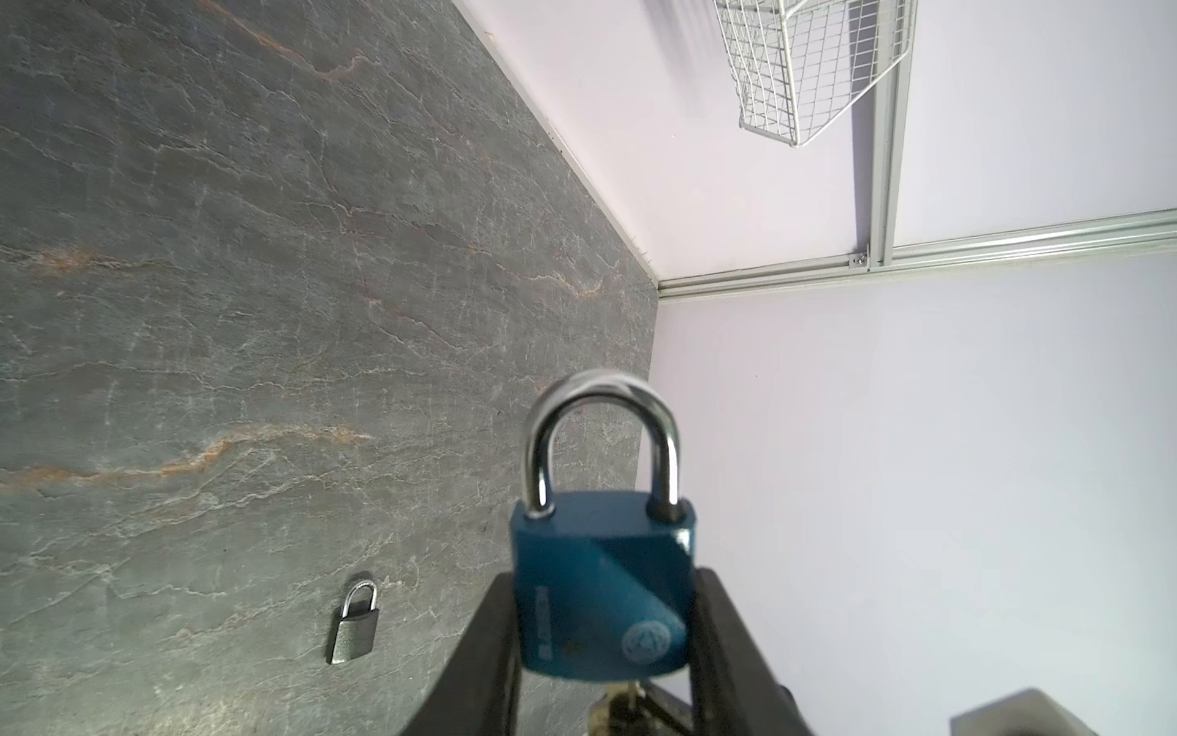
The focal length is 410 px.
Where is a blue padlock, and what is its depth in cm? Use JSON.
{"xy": [603, 600], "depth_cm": 8.1}
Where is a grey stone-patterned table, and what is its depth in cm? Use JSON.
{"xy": [192, 318], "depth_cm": 24.7}
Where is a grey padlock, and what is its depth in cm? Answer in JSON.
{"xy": [353, 621], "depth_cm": 31.2}
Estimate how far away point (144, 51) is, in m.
0.232
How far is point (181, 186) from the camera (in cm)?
24.4
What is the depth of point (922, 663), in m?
0.547
